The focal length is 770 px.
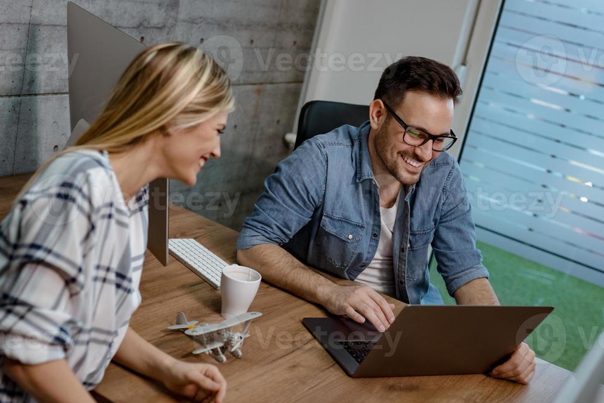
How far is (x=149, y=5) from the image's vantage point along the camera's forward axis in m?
2.70

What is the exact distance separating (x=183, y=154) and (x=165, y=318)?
42cm

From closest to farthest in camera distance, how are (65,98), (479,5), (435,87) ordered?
(435,87) < (65,98) < (479,5)

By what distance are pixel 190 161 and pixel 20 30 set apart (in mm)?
1204

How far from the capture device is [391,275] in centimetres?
226

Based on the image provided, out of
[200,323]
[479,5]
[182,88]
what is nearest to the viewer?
[182,88]

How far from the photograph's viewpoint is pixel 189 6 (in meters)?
2.88

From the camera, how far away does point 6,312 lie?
1.08 meters

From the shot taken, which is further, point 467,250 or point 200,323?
point 467,250

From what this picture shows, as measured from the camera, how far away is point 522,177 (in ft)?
11.5

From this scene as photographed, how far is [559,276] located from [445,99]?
5.62 ft

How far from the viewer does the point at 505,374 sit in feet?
5.34

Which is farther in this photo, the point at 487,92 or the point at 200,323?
the point at 487,92

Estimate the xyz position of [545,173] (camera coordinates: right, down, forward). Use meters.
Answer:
(1.07, -0.12, 3.45)

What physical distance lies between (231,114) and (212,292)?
1669 mm

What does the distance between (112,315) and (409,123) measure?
1.10m

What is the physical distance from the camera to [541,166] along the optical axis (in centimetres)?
346

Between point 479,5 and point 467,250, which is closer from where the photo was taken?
point 467,250

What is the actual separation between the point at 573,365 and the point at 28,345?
2.83 meters

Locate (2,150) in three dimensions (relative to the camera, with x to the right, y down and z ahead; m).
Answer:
(-0.92, -0.16, 2.33)

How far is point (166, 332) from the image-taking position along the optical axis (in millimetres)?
1496

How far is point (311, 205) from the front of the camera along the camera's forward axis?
2.13 metres

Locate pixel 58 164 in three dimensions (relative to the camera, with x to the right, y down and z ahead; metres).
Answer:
(-0.38, -0.06, 1.18)
